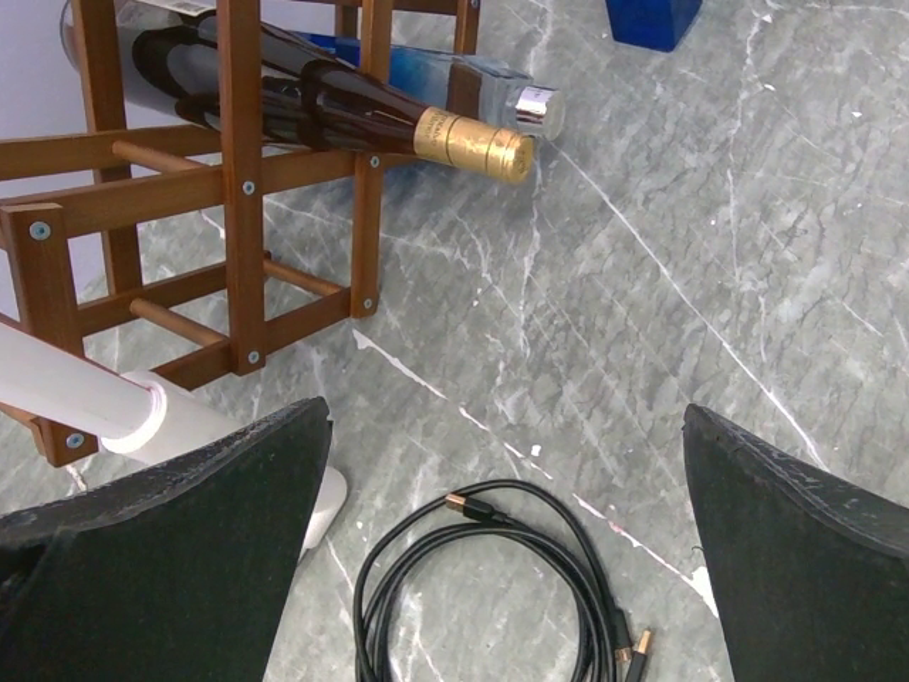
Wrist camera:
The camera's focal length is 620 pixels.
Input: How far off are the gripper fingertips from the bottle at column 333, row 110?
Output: 28.4 cm
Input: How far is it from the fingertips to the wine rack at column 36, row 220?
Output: 23.2 cm
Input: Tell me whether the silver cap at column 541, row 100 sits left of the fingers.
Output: nope
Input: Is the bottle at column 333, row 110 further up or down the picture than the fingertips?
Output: up
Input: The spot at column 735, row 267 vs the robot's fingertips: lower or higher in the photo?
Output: higher
